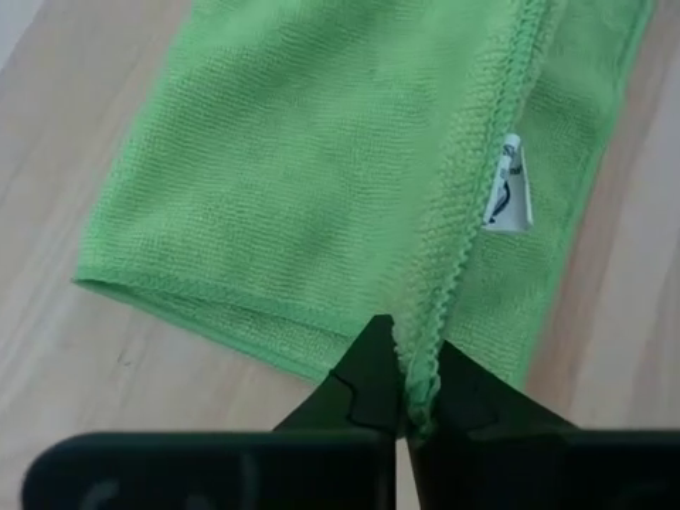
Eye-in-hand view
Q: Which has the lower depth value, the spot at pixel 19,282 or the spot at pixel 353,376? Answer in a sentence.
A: The spot at pixel 353,376 is the nearer one.
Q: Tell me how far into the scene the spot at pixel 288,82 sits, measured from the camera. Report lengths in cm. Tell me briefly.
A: 17.4 cm.
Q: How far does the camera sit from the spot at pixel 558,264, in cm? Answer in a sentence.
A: It's roughly 16.9 cm from the lens.
